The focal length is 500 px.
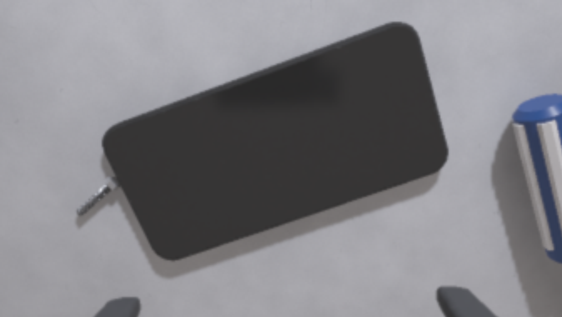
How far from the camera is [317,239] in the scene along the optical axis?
0.244 metres

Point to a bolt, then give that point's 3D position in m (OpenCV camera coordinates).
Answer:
[99, 196], at (-0.084, 0.018, 0.230)

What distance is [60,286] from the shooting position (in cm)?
24.9

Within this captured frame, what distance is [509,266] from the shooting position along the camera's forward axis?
0.250m

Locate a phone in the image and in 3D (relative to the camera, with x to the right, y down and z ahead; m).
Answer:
[281, 142], at (0.000, -0.007, 0.221)

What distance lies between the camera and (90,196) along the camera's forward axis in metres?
0.236

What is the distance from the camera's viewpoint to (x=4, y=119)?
0.225 m
